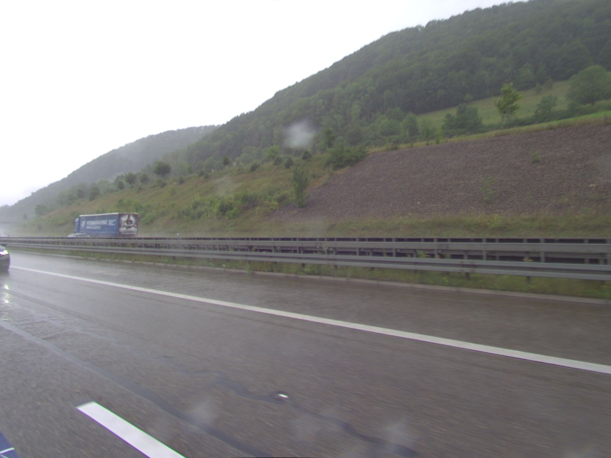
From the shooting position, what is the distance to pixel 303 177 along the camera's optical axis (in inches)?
1940

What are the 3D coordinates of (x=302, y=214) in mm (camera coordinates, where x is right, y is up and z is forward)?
(-439, 1730, 47030)

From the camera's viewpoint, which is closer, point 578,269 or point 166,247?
point 578,269

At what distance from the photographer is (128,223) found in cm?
4496

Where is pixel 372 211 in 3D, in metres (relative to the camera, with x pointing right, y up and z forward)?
(7.02, 1.83, 40.91)

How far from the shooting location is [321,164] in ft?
207

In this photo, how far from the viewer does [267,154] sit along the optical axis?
79422mm

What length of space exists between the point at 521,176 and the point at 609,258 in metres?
31.1

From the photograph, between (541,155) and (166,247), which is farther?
(541,155)

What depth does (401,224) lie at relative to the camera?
35218 mm

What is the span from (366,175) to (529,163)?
1907 centimetres

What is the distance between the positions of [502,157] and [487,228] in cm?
1583

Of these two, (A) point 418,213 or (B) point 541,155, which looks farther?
(B) point 541,155

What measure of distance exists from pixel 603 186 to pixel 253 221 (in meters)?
34.4

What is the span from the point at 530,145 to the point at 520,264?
40680mm

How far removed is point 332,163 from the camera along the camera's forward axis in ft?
195

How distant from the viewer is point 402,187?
44404 millimetres

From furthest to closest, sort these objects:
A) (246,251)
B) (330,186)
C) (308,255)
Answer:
(330,186) > (246,251) > (308,255)

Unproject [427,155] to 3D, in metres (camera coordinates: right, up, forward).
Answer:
(15.95, 9.45, 51.49)

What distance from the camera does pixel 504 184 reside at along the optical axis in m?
36.9

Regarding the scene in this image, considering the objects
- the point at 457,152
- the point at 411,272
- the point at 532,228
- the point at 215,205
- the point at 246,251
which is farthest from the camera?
the point at 215,205

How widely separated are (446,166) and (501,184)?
9.32m

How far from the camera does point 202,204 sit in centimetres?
6221
